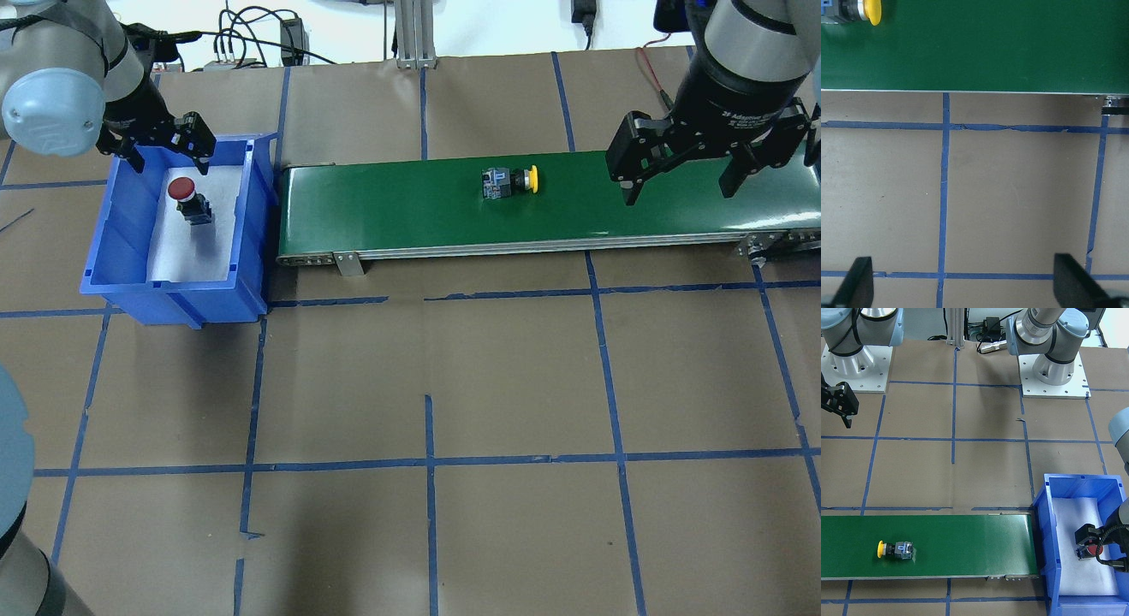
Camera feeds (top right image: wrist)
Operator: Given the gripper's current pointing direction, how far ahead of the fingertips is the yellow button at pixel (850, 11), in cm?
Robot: 19.0 centimeters along the approach axis.
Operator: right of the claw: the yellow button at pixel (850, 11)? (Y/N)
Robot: N
